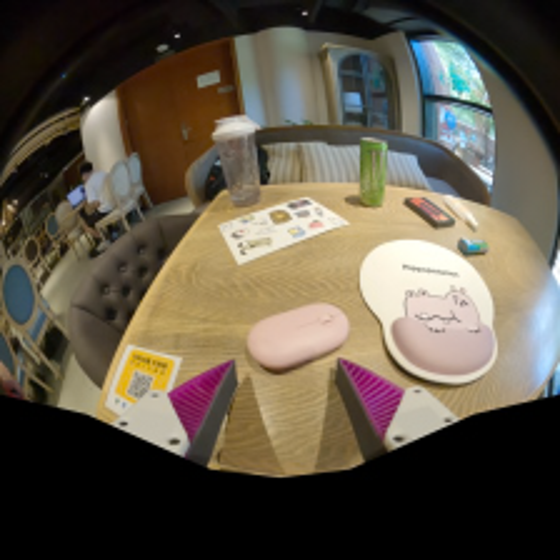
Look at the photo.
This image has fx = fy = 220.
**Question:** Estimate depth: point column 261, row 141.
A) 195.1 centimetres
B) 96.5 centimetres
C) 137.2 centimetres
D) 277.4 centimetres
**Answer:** C

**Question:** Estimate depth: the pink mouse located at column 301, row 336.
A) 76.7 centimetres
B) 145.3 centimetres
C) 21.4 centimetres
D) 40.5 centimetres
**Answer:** C

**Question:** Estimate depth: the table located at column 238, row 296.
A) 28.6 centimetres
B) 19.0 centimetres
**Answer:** A

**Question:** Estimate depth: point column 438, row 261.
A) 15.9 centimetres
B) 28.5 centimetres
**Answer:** B

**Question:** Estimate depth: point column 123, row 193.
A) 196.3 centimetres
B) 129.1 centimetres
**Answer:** A

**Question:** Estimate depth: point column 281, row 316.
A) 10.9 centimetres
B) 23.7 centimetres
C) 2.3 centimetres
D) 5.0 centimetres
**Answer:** B

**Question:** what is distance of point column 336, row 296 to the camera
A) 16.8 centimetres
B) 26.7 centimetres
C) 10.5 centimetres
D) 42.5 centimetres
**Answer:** B

